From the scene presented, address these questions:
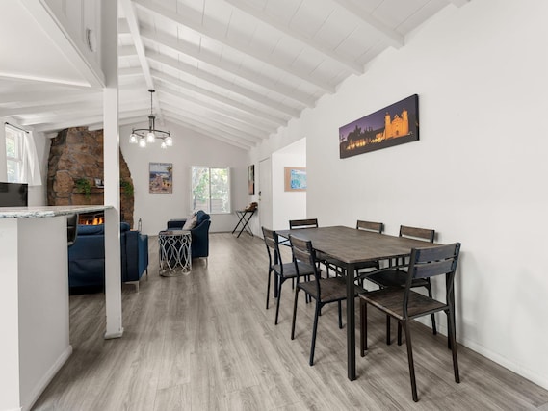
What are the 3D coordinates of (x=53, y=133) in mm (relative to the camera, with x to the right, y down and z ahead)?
(-4935, -1624, 6424)

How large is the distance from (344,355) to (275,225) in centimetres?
454

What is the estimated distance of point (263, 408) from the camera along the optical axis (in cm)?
143

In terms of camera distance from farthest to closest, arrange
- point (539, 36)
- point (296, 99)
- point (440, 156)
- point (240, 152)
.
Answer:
point (240, 152) > point (296, 99) > point (440, 156) > point (539, 36)

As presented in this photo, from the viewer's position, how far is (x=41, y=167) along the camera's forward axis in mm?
6144

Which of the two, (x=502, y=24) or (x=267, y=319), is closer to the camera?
(x=502, y=24)

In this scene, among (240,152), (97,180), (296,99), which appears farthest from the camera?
(240,152)

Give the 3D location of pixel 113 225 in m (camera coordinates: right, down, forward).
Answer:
(-1.24, 0.16, 2.21)

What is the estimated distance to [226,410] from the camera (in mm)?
1425

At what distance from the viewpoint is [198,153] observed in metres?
7.96

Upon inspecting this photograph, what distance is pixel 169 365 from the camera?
183cm

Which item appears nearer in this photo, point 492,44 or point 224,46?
point 492,44

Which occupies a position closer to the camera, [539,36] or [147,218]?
[539,36]

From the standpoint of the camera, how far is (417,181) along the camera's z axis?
92.2 inches

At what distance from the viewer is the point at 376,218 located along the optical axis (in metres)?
2.87

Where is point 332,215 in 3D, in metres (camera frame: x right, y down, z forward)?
(0.81, 0.13, 3.76)

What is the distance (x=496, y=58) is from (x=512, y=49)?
0.31ft

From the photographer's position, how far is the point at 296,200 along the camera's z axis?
674cm

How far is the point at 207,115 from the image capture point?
632 centimetres

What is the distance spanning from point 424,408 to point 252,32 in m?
3.36

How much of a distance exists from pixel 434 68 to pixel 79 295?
4.14m

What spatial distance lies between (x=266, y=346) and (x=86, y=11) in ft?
8.38

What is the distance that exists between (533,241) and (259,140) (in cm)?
608
